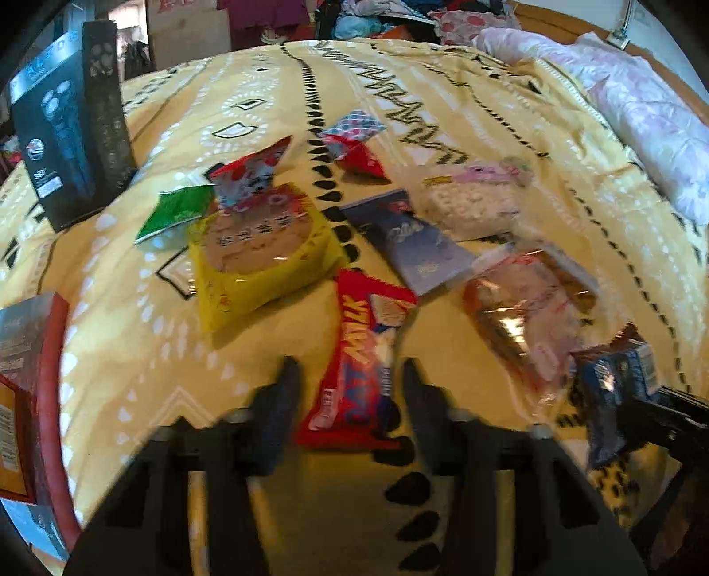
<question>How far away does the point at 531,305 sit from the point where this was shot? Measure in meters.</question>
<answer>0.125 m</answer>
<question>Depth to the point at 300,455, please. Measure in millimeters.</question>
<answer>95 mm</answer>
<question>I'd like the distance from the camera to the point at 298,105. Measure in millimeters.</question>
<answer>284 mm</answer>
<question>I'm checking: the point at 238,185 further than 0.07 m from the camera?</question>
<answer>Yes</answer>
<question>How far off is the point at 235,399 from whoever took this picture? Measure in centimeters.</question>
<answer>10.4 cm</answer>
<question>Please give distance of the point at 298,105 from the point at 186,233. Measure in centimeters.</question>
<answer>25.2 cm</answer>
